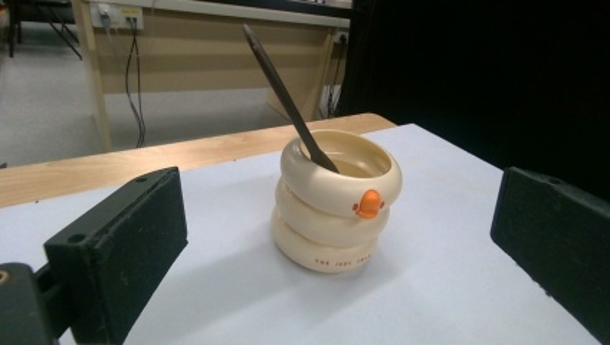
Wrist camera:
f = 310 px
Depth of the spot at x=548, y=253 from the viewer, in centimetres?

7.5 centimetres

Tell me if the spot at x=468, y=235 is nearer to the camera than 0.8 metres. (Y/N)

Y

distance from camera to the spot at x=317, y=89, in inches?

75.6 inches

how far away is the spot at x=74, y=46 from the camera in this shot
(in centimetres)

265.1 centimetres

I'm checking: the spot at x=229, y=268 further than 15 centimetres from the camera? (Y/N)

Y

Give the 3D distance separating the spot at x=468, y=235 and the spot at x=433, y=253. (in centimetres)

6.6 centimetres

